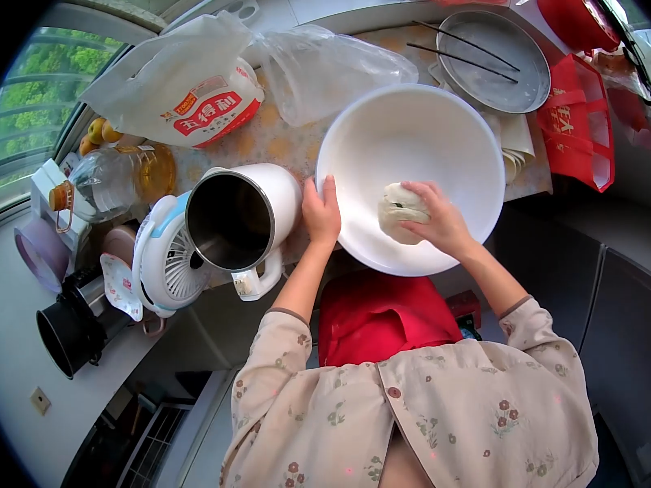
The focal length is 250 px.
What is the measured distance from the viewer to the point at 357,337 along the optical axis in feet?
1.456

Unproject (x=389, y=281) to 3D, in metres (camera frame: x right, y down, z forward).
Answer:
(0.146, 0.086, 0.561)

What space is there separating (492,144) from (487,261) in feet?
0.725

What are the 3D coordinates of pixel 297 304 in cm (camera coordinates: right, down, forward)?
(-4.4, 9.4, 38.2)

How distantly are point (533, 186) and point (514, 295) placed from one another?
37.2cm

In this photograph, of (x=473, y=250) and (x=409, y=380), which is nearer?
(x=409, y=380)

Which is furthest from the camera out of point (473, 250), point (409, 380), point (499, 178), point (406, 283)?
point (406, 283)

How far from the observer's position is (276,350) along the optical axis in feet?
1.042

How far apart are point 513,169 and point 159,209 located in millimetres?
703

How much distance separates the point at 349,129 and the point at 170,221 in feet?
1.169

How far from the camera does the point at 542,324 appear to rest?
26.0 cm

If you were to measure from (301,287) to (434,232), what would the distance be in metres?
0.224

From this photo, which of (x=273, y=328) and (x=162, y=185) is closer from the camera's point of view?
(x=273, y=328)

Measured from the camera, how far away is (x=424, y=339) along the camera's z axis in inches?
15.43

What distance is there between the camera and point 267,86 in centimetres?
46.3

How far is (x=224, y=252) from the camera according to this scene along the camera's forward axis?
0.404 meters

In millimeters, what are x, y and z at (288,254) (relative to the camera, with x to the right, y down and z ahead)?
(-86, 24, 577)

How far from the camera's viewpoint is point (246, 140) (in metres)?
0.517

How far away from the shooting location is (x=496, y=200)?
388 mm

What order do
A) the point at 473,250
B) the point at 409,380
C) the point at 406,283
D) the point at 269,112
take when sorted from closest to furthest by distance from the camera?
the point at 409,380 → the point at 473,250 → the point at 269,112 → the point at 406,283

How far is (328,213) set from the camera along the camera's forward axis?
1.351 ft

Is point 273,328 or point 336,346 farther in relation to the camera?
point 336,346

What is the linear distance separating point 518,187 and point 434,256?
1.026 ft
